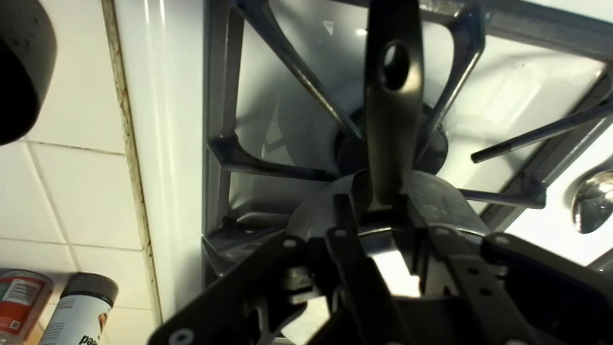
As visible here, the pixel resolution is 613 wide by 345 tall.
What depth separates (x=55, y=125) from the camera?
0.726ft

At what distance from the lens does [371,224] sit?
16.5 centimetres

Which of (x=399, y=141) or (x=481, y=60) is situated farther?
(x=481, y=60)

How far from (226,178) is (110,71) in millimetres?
104

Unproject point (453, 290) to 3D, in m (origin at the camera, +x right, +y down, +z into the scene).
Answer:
(0.040, 0.032, 0.094)

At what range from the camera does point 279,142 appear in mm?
260

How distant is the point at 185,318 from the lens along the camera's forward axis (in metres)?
0.09

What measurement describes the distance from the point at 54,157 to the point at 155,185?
0.07m

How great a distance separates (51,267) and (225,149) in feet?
0.75

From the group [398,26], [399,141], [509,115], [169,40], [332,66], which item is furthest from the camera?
[509,115]

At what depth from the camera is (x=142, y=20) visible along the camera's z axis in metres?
0.18

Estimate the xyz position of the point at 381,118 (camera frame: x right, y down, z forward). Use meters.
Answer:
(0.027, -0.020, 0.129)

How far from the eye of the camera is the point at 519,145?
21.6cm

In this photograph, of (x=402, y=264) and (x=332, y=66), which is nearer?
(x=402, y=264)

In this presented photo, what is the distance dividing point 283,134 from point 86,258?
21.8cm

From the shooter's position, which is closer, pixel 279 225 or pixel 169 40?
pixel 169 40

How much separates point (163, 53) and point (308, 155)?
0.12m

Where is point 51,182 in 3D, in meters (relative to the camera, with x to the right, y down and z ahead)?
(-0.182, 0.007, 0.255)

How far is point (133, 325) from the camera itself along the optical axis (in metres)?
0.41

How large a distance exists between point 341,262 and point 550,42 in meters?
0.19

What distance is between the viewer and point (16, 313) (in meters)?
0.30

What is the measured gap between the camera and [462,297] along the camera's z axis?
8.8cm

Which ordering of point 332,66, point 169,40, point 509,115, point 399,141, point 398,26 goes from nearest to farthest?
point 398,26 → point 399,141 → point 169,40 → point 332,66 → point 509,115
